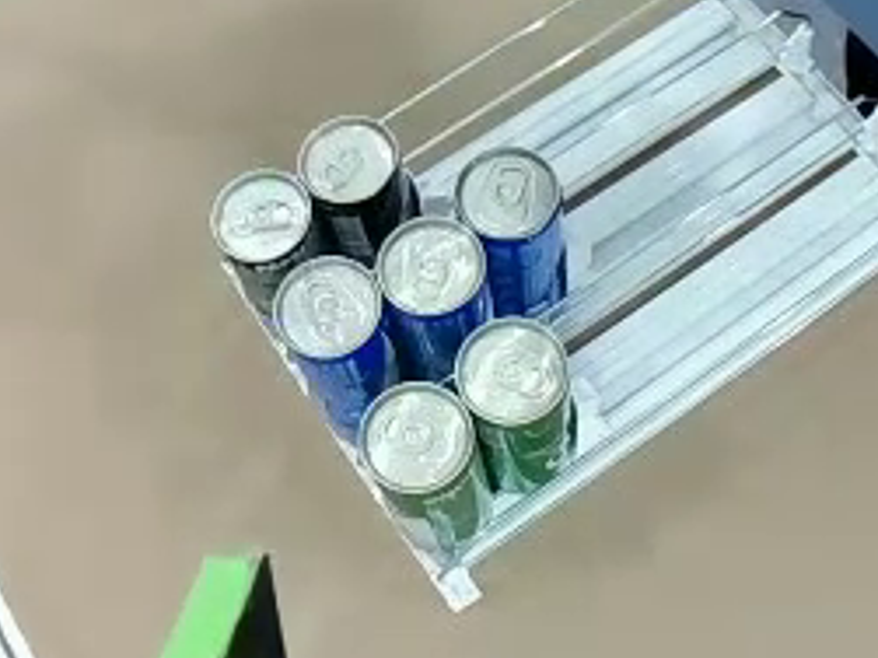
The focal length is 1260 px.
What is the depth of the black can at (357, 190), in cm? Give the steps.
Actual size ≈ 5.0 cm
Edge pixels: (315, 208), (405, 170)
Size in the image = √((405 − 315)² + (208 − 170)²) = 98 px
Distance = focal length × actual size ÷ size in the image = 1260 × 5.0 ÷ 98 = 64.3 cm
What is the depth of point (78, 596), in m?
0.656
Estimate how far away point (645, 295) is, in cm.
73.2
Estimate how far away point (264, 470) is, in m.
0.690
